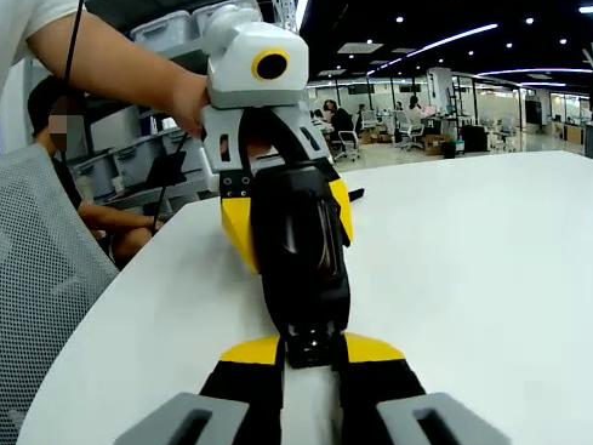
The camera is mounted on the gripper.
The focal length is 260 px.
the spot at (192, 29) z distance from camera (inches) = 34.4
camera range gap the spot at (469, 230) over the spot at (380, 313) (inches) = 2.4
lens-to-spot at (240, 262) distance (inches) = 8.9
